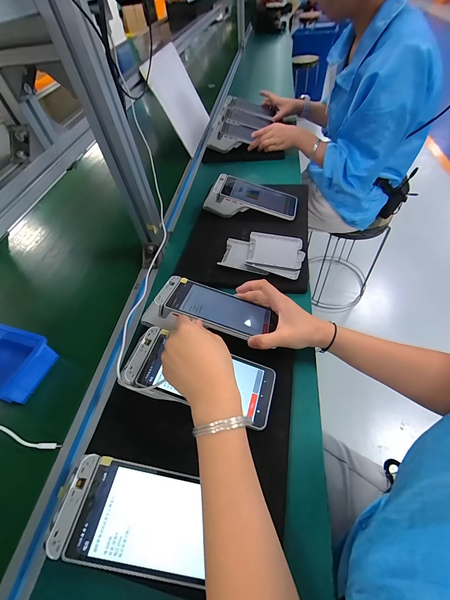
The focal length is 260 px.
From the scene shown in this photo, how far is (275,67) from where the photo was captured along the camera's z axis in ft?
6.090

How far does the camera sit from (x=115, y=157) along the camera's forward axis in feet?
1.334

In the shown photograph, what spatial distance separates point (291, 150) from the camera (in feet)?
2.520

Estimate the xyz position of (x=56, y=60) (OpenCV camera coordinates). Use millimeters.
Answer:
(-204, -289, 320)

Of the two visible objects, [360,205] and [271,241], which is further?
[360,205]

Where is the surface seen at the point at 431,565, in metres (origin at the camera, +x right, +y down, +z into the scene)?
(0.126, 0.162, 0.161)

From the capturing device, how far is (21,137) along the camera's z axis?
390 millimetres

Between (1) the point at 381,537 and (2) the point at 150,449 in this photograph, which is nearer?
(1) the point at 381,537

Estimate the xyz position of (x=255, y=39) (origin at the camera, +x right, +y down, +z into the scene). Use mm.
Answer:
(206, -1753, 1777)

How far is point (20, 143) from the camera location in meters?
0.395

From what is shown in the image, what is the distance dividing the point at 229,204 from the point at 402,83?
42.8 cm

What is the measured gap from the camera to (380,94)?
1.815 ft

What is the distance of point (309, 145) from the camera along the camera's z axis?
2.441 ft

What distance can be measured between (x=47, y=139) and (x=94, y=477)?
48.0cm

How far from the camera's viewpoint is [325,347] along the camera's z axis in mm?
364

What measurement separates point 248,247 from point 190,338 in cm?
29.1

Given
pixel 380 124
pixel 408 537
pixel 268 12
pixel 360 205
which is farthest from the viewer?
pixel 268 12

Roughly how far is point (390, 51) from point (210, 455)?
0.761 metres

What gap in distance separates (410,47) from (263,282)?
584 millimetres

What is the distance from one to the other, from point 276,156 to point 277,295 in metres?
0.591

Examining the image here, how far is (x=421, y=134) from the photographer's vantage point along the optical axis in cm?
69.0

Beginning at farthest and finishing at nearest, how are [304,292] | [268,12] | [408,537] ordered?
[268,12], [304,292], [408,537]

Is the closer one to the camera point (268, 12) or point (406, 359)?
point (406, 359)
